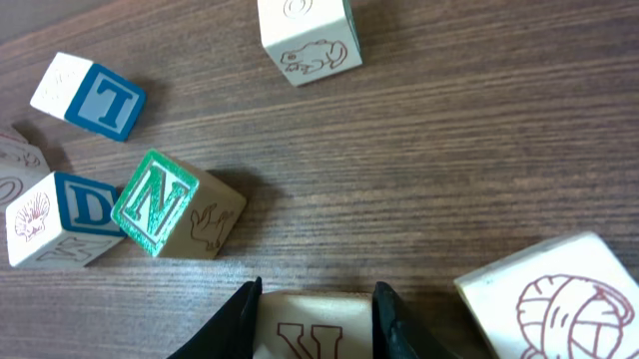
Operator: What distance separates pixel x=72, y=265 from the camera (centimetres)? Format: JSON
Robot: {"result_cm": 14.7}
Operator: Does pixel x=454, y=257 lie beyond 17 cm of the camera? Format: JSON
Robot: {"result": false}
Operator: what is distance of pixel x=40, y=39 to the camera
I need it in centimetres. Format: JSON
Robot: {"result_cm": 22.3}
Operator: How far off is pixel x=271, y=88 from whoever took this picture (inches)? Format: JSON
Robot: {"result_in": 5.7}
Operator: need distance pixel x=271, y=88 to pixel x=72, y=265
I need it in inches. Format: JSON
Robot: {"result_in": 4.8}
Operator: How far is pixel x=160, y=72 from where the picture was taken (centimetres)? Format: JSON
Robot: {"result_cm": 17.2}
